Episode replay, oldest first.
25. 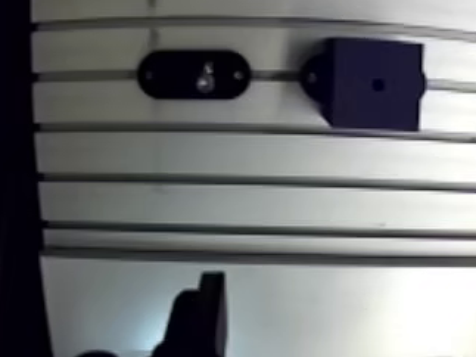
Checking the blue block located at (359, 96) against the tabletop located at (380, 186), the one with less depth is the blue block.
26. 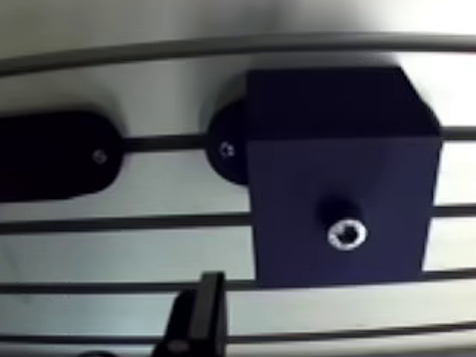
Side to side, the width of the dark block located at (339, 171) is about seven centimetres.
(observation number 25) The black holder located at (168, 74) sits fifty centimetres from the camera.
